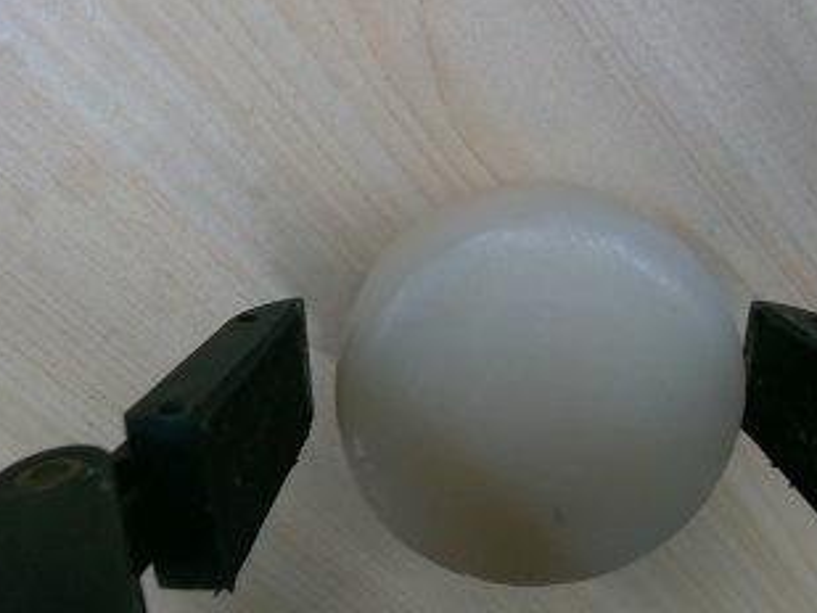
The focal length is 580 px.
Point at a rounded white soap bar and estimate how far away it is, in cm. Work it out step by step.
Position in the image: (540, 373)
Endpoints: (356, 309), (721, 470)
Size in the image = √((721 − 356)² + (470 − 309)²) = 399 px
Real size ≈ 5.8 cm
Depth = focal length × real size ÷ size in the image = 580 × 5.8 ÷ 399 = 8.4 cm
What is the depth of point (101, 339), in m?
0.115
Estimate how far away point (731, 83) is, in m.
0.111
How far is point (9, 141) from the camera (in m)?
0.104
